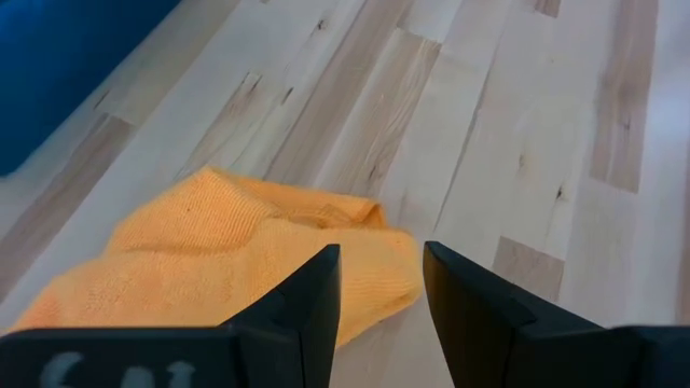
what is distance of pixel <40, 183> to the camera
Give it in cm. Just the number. 22.6
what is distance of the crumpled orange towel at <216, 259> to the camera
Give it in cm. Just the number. 17.3
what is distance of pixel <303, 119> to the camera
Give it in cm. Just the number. 25.8
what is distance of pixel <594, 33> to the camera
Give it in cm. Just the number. 31.3
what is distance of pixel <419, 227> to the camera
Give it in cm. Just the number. 23.3
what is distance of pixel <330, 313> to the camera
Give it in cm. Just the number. 8.1
